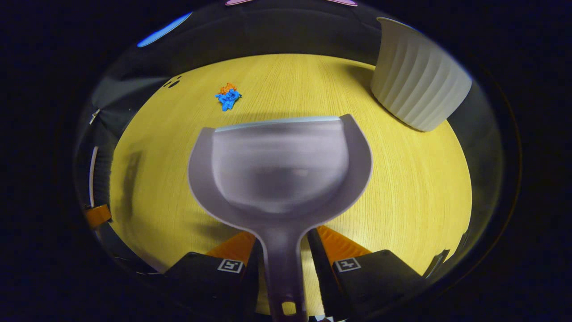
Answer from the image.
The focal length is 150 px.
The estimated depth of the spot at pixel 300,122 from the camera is 17 cm.
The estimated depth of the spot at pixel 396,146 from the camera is 17 cm.
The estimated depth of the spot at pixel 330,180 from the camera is 15 cm.
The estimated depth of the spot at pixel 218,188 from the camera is 15 cm.
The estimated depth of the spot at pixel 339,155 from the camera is 16 cm.
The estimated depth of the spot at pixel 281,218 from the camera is 14 cm.
